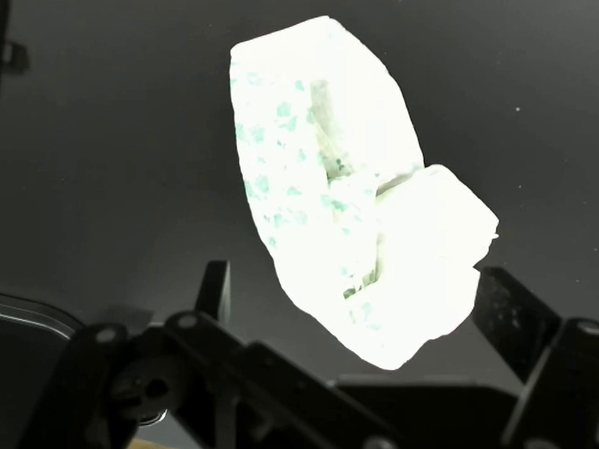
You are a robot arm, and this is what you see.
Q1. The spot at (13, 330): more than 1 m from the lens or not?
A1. no

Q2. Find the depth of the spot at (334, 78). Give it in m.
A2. 0.303

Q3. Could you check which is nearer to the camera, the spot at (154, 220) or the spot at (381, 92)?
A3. spot at (381, 92)

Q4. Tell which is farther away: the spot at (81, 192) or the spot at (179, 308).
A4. spot at (179, 308)

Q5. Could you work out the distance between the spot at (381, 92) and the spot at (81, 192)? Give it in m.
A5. 0.253

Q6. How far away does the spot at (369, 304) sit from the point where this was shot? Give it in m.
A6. 0.359

